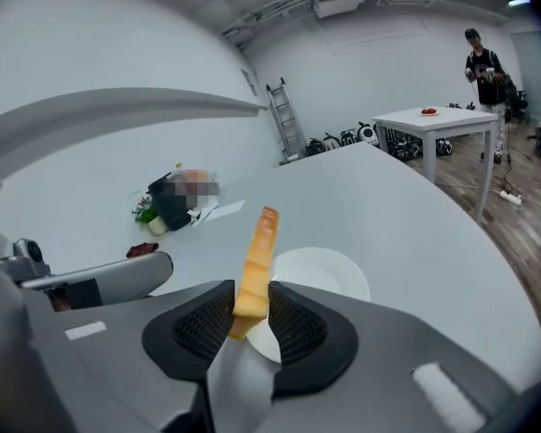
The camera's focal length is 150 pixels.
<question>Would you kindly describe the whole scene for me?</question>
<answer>A gripper holds a long, tan, bread-like piece over a white table with a plate on it. Behind it is a white-walled room with a ladder, a row of black and white equipment along the wall, and a smaller white table holding a plate of red items. A person in dark clothes stands at the far right.</answer>
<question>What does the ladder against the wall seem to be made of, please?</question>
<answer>Metal</answer>
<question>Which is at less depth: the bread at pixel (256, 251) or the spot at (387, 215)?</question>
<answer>The bread at pixel (256, 251).</answer>
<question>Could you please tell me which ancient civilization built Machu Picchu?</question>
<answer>Machu Picchu was built by the Inca civilization.</answer>
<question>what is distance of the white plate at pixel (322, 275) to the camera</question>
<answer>18.1 centimetres.</answer>
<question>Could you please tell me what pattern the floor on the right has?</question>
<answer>Wood-grain planks</answer>
